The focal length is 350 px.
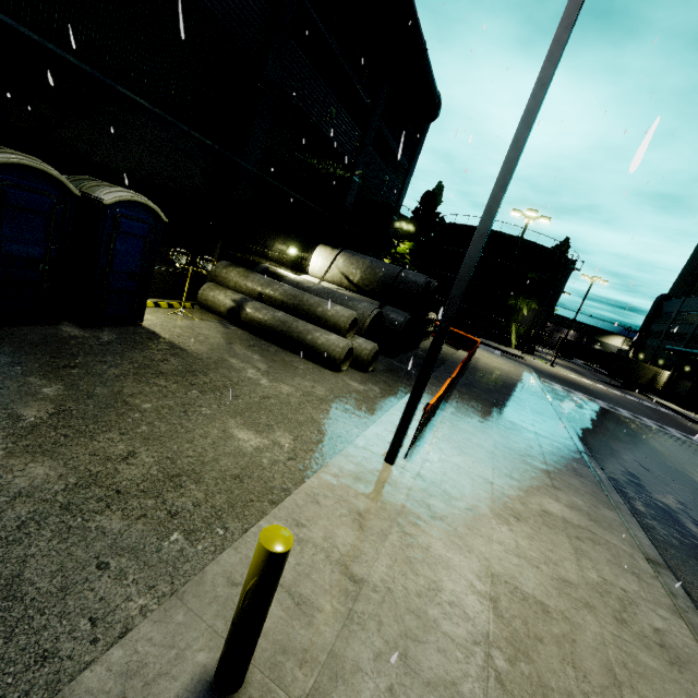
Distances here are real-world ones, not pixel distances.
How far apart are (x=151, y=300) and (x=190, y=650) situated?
10.5 m

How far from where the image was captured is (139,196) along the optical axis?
746 centimetres

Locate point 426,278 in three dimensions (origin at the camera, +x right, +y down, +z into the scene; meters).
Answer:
(3.45, -3.11, 15.45)

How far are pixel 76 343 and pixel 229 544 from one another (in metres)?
5.48

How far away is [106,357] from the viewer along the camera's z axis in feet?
21.4

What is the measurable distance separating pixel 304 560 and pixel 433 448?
13.8ft

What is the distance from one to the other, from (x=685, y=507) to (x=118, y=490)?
1334cm

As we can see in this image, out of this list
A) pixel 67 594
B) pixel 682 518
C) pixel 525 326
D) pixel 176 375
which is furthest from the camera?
pixel 525 326

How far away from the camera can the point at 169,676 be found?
7.56ft

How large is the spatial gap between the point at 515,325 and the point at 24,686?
149 ft

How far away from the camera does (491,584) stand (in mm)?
4059

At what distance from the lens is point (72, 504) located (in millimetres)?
3426

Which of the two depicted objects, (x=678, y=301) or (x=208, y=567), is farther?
(x=678, y=301)

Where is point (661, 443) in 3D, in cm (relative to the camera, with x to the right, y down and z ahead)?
(1553, 469, 1734)

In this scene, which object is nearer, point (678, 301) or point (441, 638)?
point (441, 638)

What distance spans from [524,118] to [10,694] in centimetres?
732

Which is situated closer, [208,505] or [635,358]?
[208,505]

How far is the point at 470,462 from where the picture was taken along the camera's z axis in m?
7.05

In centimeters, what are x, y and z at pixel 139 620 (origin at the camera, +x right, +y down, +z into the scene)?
(-161, 208, 268)

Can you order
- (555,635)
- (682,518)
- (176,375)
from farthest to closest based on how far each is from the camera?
(682,518) → (176,375) → (555,635)

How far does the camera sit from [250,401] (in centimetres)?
674

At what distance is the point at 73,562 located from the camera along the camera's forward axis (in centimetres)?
292

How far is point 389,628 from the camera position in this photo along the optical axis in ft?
10.3
